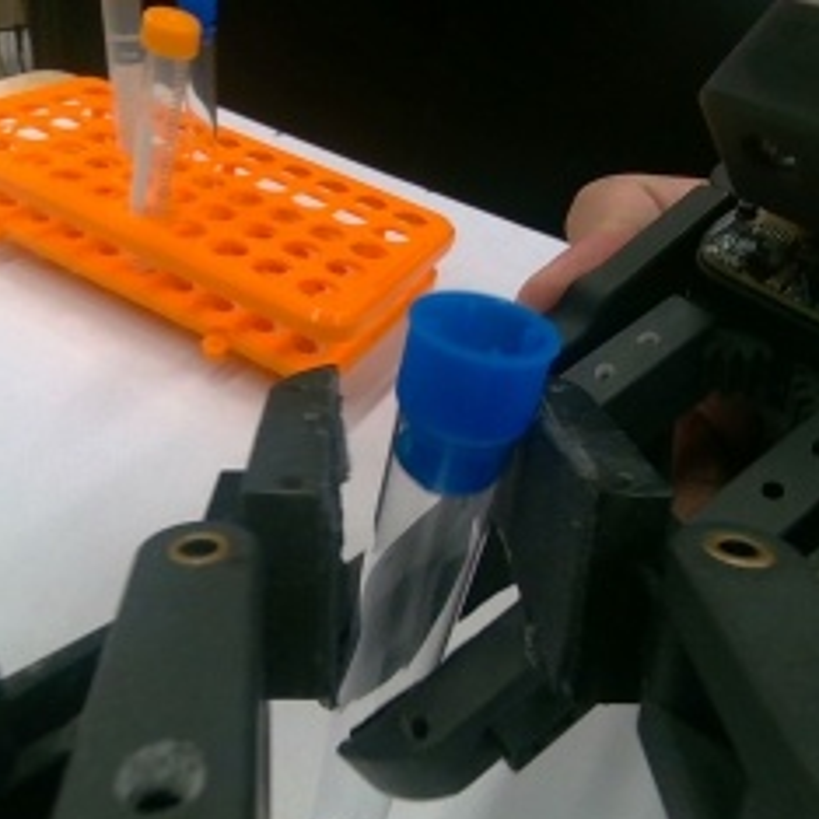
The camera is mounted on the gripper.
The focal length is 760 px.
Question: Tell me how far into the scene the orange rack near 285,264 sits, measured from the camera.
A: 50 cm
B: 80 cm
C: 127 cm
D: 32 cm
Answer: D

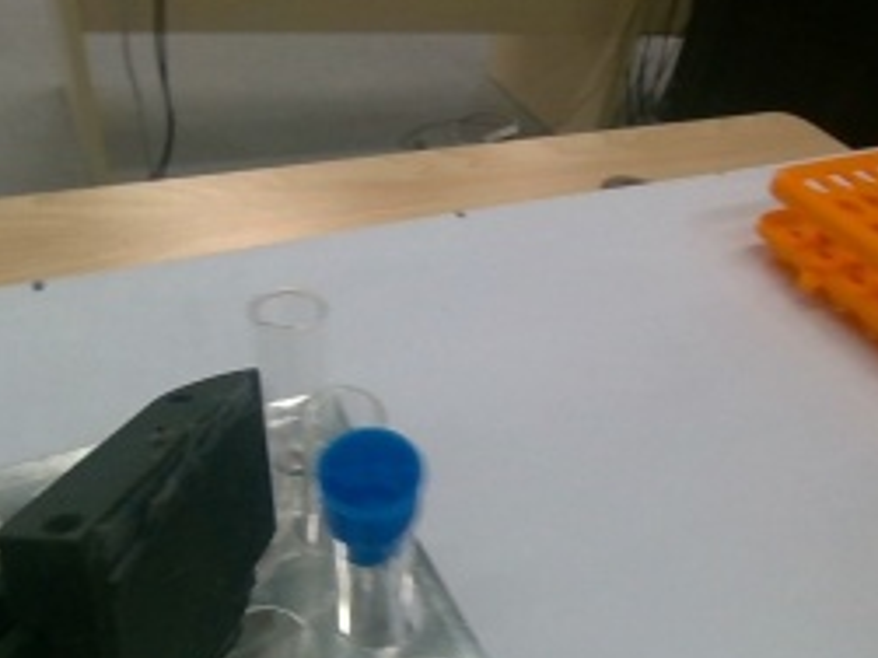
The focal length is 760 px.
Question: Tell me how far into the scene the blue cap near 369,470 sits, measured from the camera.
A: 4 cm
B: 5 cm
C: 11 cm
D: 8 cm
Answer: C

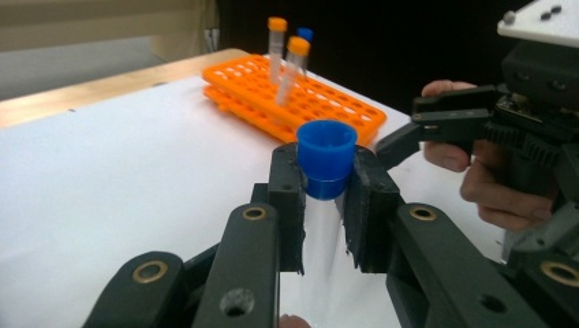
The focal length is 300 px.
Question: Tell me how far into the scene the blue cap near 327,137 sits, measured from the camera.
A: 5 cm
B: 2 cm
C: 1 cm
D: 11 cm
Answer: D

